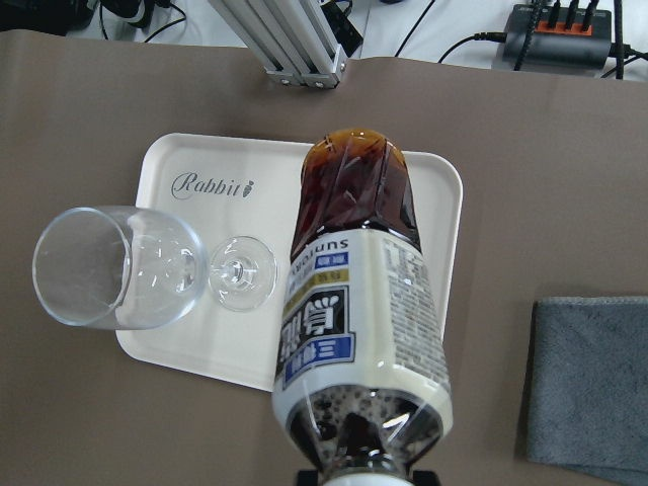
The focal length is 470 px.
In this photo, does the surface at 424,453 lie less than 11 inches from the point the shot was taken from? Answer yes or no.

yes

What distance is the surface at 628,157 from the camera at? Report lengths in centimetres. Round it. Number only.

36

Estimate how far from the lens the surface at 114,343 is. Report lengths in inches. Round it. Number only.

18

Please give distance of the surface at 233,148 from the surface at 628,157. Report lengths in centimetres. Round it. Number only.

33

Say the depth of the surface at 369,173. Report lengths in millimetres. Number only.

200

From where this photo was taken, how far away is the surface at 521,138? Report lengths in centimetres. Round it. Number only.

38

